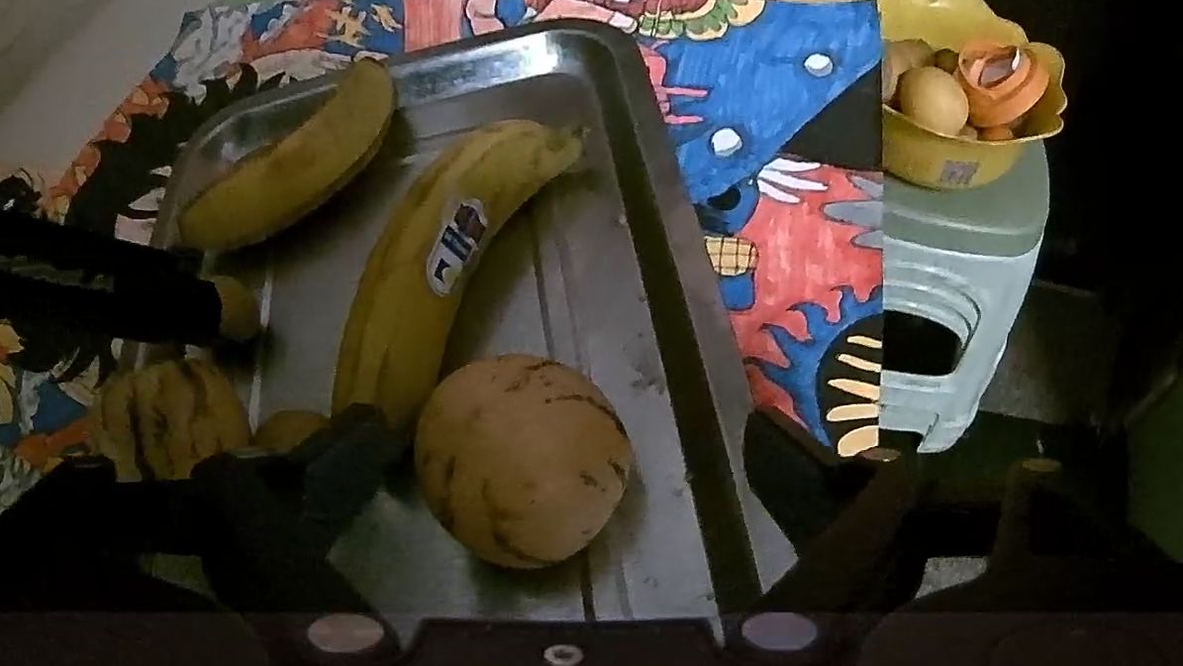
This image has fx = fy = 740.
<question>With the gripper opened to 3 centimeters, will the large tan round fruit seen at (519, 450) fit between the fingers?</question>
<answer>no</answer>
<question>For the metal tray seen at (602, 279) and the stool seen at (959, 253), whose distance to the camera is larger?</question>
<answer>The stool is further away.</answer>
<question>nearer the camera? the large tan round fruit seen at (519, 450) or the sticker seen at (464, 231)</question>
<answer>The large tan round fruit.</answer>
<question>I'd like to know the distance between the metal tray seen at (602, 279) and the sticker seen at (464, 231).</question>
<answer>4.6 centimeters or so.</answer>
